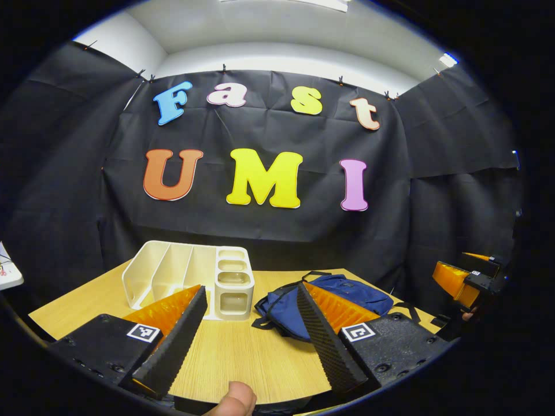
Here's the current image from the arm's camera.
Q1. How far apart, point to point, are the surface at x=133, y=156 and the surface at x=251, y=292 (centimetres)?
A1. I get 89 centimetres.

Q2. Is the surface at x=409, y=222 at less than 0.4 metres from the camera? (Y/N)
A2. N.

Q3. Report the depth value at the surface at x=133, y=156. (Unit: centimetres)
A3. About 67 centimetres from the camera.

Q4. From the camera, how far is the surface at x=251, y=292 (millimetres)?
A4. 388 millimetres.

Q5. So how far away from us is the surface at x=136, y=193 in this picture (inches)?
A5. Depth: 27 inches.

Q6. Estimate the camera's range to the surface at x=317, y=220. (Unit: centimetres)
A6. Close to 84 centimetres.

